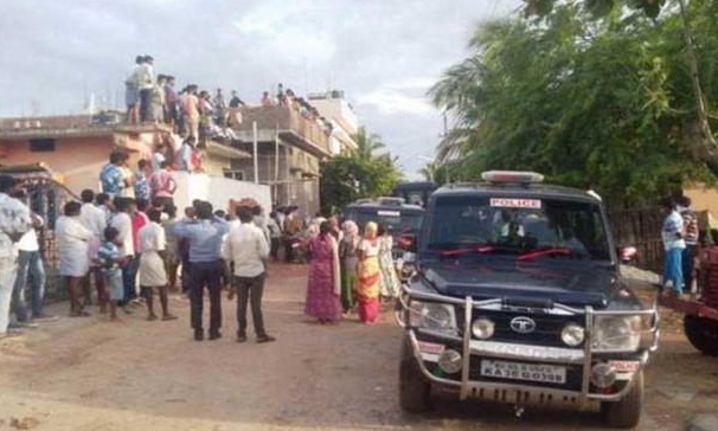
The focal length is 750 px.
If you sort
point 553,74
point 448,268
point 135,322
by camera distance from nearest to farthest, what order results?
point 448,268
point 135,322
point 553,74

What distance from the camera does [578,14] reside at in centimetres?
1535

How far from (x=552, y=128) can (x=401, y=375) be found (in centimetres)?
1049

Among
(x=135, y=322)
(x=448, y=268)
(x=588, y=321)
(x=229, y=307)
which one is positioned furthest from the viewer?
(x=229, y=307)

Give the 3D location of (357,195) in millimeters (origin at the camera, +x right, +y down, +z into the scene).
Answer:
(-90, -996, 38249)

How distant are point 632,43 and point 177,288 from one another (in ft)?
32.9

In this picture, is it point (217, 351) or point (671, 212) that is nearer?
point (217, 351)

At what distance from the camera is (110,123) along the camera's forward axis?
1807cm

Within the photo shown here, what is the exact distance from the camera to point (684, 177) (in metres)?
15.8

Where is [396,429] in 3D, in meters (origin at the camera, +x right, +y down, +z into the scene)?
(0.30, 1.73, 6.09)

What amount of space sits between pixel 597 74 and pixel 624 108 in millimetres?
871

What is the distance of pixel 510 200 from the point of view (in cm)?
720

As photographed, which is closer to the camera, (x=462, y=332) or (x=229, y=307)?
(x=462, y=332)

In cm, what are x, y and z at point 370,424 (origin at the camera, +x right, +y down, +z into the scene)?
(9, 173, 622)

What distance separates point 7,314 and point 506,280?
21.2 ft

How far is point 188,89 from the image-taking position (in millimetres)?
19501

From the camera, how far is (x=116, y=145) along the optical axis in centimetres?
1707

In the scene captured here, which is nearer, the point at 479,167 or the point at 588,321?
the point at 588,321

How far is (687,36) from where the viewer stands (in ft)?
29.1

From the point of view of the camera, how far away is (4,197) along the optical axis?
9042 millimetres

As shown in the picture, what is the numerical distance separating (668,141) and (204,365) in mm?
10814

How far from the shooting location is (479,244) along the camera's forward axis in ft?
23.0

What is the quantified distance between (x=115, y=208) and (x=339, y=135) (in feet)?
151
